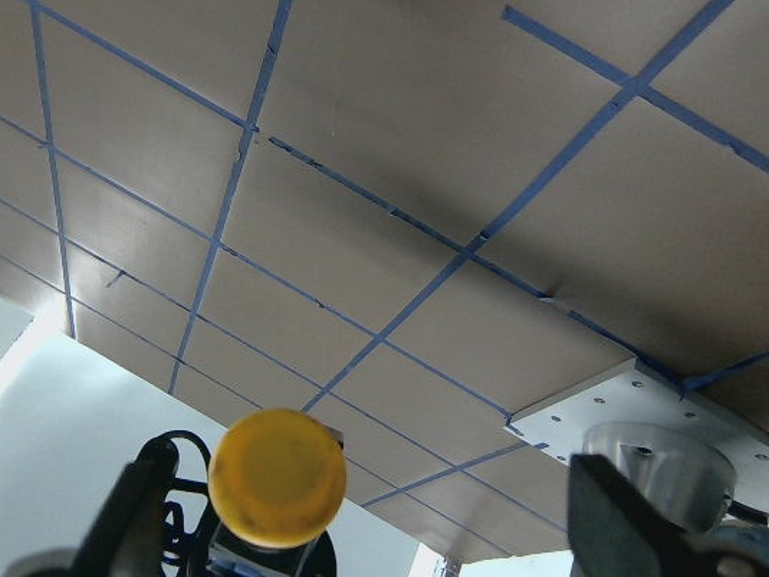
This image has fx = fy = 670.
- the cap seen at [278, 472] left or right of hand: Left.
- the cap seen at [278, 472] offset from fingertips along pointing direction: 15 mm.
- hand-cam up/down offset from the tool axis to the cap seen at [278, 472]: 8 mm down.
